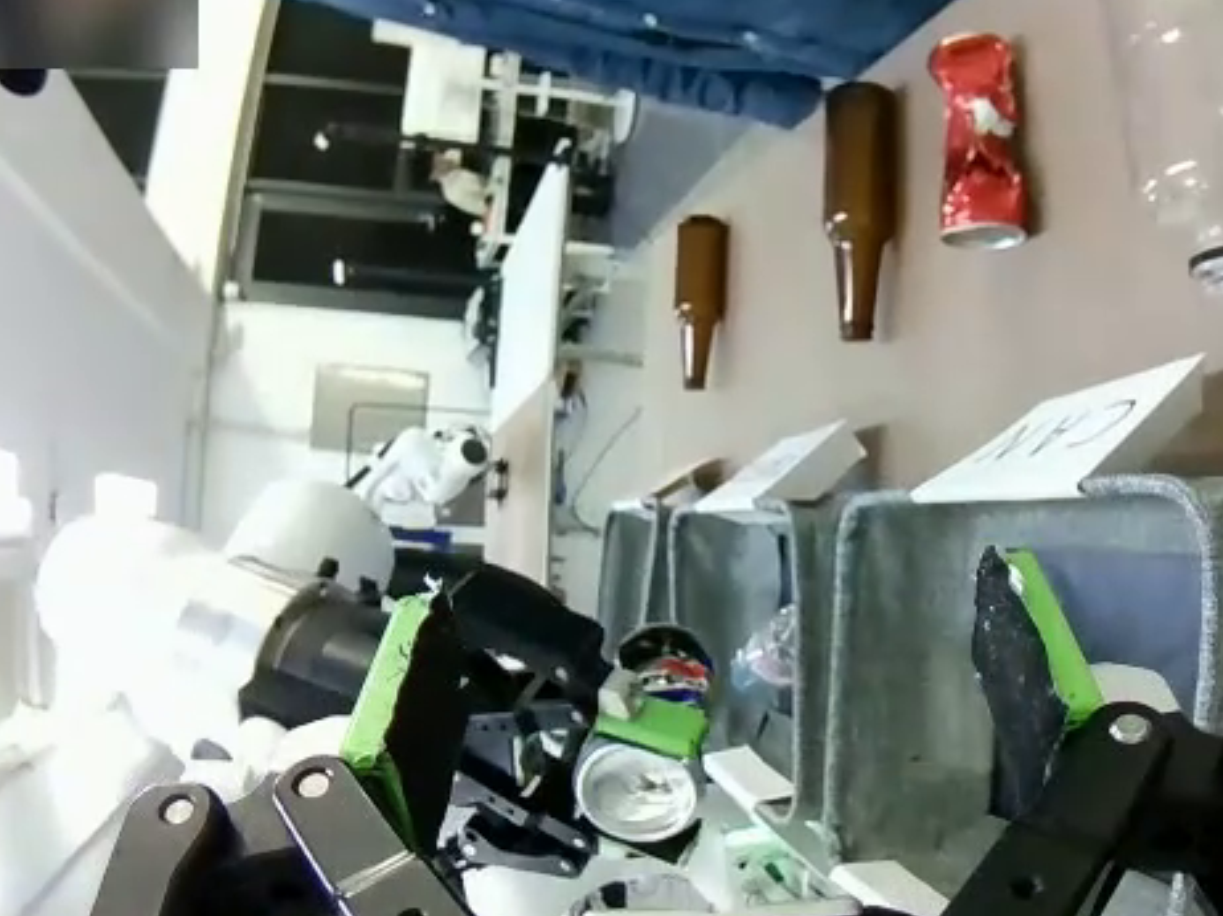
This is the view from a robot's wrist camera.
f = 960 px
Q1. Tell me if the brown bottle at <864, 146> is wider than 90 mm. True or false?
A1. false

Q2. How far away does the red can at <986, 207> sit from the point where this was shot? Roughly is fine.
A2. approx. 53 cm

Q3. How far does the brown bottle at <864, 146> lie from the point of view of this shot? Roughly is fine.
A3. approx. 69 cm

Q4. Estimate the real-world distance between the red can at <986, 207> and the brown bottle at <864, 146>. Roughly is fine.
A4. approx. 19 cm

